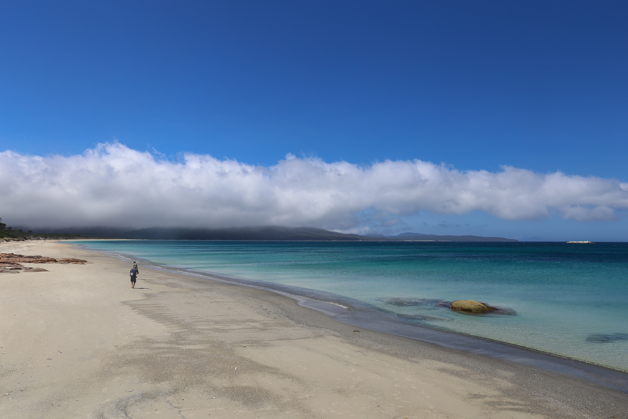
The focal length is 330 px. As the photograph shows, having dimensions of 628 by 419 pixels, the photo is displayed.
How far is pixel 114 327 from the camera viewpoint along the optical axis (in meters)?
11.3

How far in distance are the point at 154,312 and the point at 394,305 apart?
12.2m

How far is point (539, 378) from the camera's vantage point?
8.52 meters

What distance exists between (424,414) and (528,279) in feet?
106

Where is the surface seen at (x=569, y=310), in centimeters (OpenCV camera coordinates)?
(1398, 552, 1819)

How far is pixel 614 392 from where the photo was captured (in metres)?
7.84

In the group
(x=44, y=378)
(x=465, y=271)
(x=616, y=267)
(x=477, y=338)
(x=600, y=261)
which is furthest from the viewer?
(x=600, y=261)

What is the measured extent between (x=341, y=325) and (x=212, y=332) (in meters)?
5.11

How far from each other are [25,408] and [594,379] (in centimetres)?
1272

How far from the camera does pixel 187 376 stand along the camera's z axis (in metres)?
7.43

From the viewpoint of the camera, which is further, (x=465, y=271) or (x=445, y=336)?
(x=465, y=271)

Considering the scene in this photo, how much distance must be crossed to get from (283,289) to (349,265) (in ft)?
81.6

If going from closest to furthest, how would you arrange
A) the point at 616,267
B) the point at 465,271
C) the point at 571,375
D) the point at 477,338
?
the point at 571,375 → the point at 477,338 → the point at 465,271 → the point at 616,267

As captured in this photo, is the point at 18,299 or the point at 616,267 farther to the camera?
the point at 616,267

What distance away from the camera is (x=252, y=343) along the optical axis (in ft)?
33.6

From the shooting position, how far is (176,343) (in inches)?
389

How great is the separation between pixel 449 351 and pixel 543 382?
8.99 feet

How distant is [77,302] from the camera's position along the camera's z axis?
14.9 m

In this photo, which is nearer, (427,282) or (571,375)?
(571,375)

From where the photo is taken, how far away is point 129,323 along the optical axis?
11898mm

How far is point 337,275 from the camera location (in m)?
34.5

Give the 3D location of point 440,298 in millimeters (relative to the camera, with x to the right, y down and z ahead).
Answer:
(8087, 5660, 21266)

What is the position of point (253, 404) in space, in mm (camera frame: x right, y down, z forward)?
(-1142, 3705, 6324)
